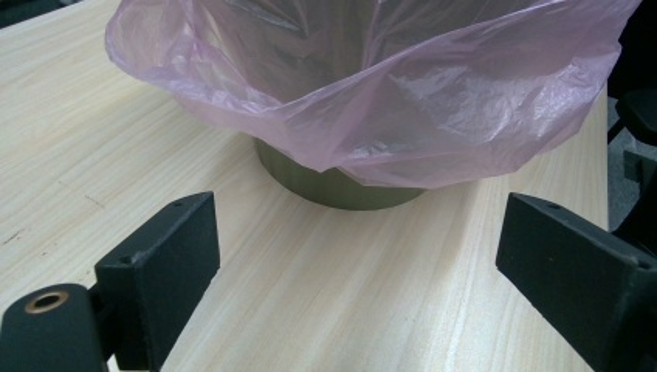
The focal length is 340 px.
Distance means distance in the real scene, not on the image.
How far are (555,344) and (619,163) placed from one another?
4.978 feet

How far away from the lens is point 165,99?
0.303m

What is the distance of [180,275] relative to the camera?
0.247 feet

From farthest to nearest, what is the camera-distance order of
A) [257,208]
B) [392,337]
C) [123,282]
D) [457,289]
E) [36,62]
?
[36,62] > [257,208] > [457,289] > [392,337] > [123,282]

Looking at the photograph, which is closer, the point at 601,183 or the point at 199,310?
the point at 199,310

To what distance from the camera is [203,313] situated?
0.187 meters

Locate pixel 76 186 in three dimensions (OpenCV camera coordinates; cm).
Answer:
(-17.7, 0.1, 23.5)

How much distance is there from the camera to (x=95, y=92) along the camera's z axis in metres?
0.303

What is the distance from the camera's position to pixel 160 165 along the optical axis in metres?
0.254

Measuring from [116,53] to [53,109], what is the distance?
0.151 m

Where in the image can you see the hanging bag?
(403,117)

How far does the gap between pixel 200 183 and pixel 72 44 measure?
0.829ft

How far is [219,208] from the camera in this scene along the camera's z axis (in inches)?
9.18

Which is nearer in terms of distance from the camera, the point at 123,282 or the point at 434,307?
the point at 123,282

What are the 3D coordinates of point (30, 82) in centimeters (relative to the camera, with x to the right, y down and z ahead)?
(-27.1, -9.4, 30.4)

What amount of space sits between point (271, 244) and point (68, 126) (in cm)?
20.3

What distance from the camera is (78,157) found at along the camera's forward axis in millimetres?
252

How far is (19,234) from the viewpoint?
0.208 m
